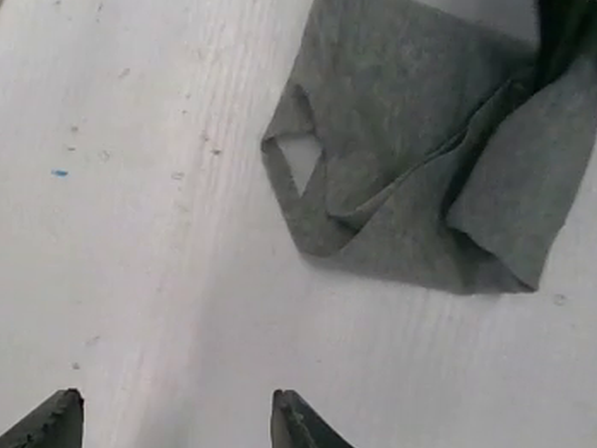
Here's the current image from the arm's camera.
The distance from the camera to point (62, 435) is 11.5 cm.
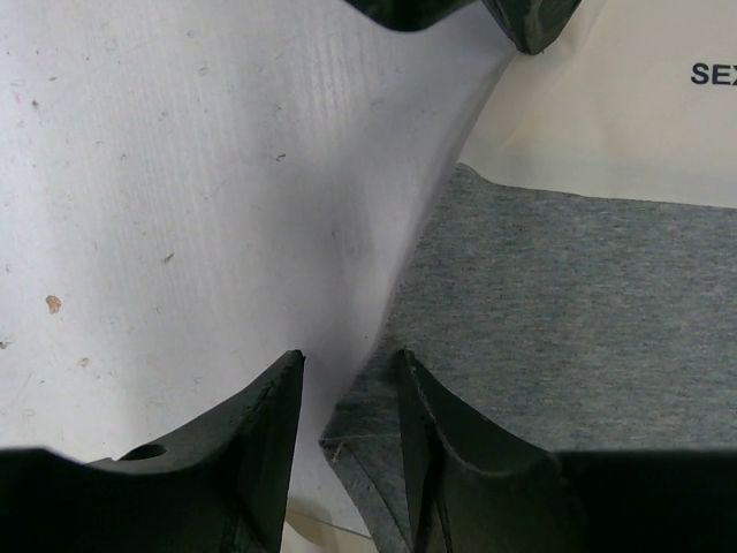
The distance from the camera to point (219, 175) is 15.1 cm.
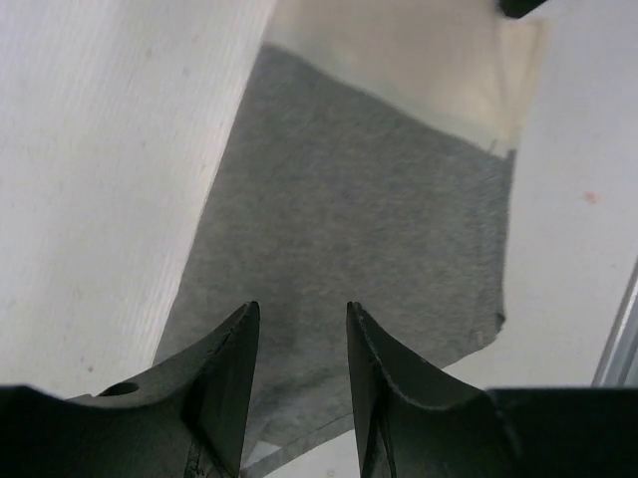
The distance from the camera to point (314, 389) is 21.7 cm.
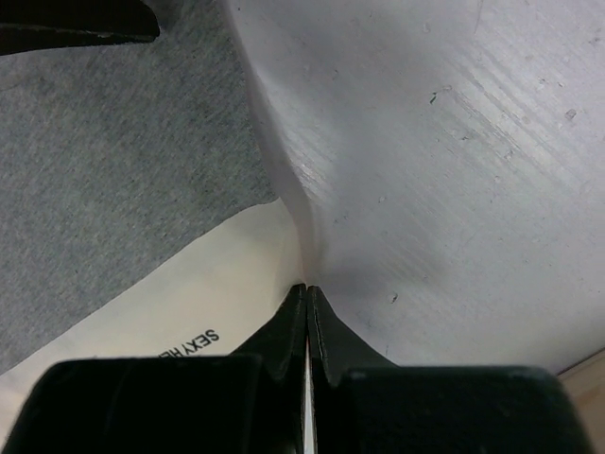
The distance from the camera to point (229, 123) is 12.9 cm.
